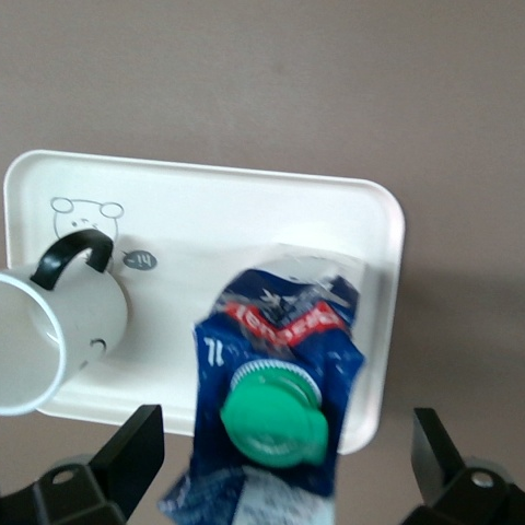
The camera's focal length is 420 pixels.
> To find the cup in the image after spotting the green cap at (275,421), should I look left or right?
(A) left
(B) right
(A)
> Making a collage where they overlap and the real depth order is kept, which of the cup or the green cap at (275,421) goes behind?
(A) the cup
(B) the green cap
(A)
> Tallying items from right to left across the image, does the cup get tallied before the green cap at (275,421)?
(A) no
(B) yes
(A)
